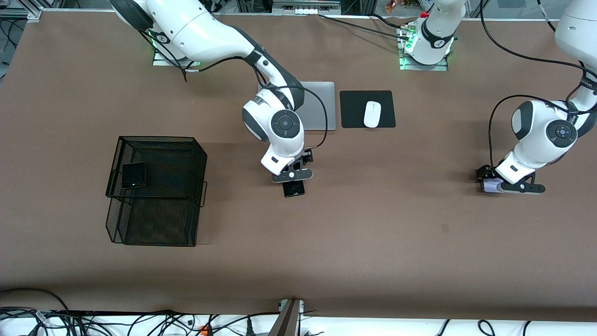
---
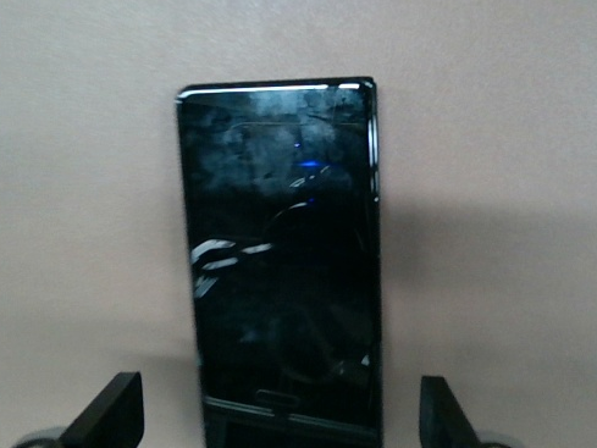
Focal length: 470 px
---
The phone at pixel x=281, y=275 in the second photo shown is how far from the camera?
17.4 cm

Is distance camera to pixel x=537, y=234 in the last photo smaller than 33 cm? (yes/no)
yes

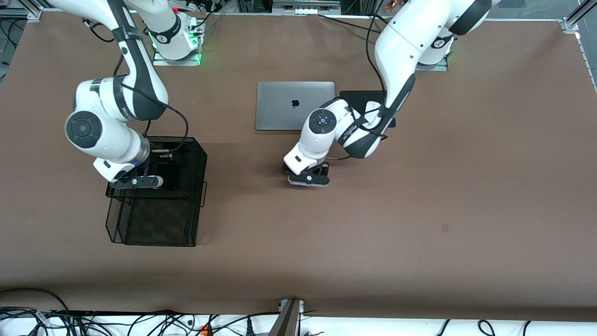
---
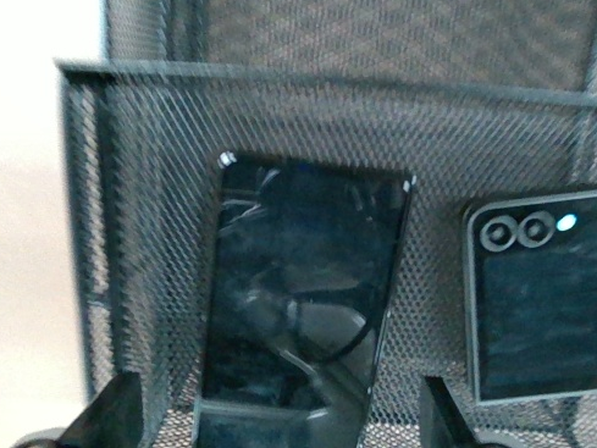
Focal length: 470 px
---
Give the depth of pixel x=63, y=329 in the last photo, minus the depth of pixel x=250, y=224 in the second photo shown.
17.3 cm

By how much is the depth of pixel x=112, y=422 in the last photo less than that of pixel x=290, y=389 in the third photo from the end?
5.1 cm

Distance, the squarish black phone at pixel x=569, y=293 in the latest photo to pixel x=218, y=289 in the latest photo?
13.2 cm

